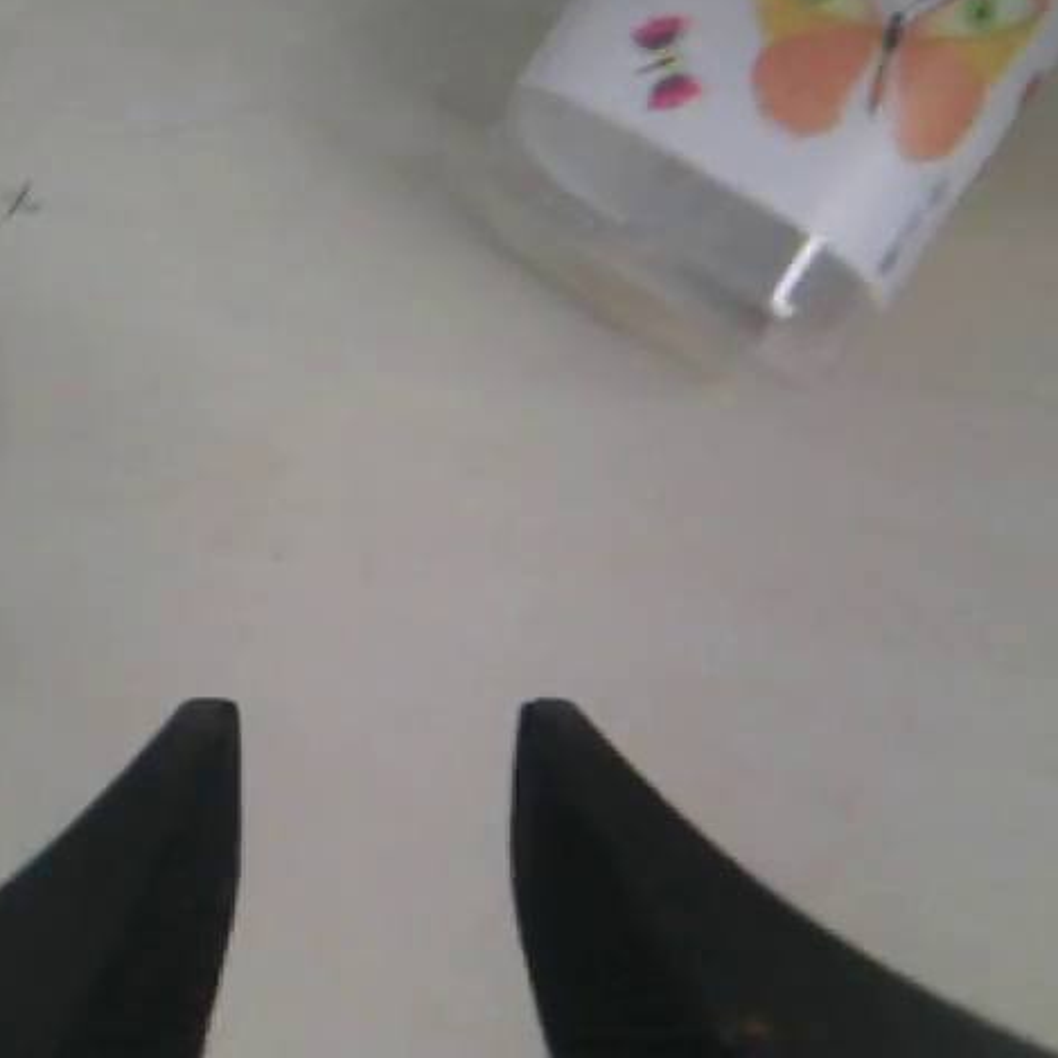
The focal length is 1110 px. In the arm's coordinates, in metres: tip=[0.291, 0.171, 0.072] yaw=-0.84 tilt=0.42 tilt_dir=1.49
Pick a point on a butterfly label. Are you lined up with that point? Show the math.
Butterfly label: pixel (761, 134)
Spot straight below the gripper: (516, 627)
Error right in the picture ≈ 0.037 m
Error up in the picture ≈ 0.077 m
Picture right, in the arm's axes = (cos(yaw), sin(yaw)) = (cos(-0.84), sin(-0.84)) = (0.667, -0.745)
Picture up, in the arm's axes = (-sin(yaw), cos(yaw)) = (0.745, 0.667)
Move = error right × picture right + error up × picture up = 0.037 × (0.667, -0.745) + 0.077 × (0.745, 0.667) = (0.082, 0.024) m
New position = tip + move = (0.291, 0.171) + (0.082, 0.024) = (0.373, 0.195) m
Length of the move = √(0.082² + 0.024²) = 0.085 m
Lined up (within 0.02 m)? 0.085 ≥ 0.02, so no
